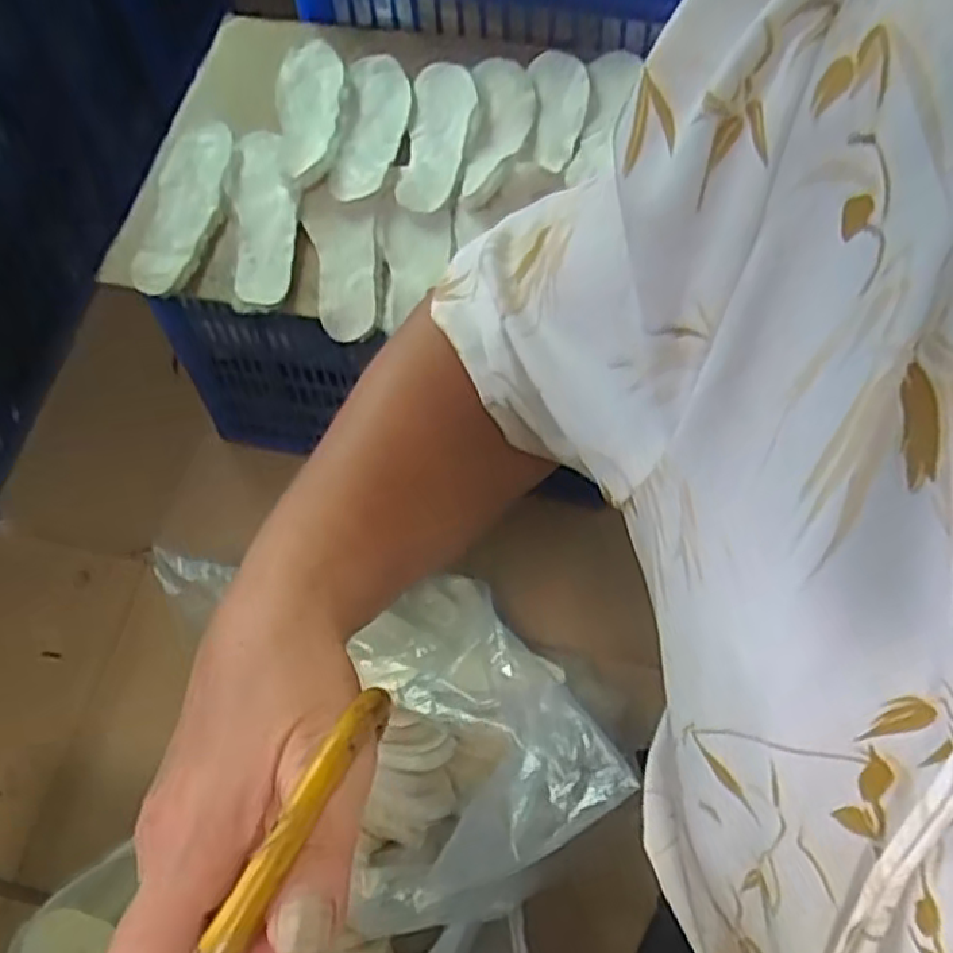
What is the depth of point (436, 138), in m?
1.119
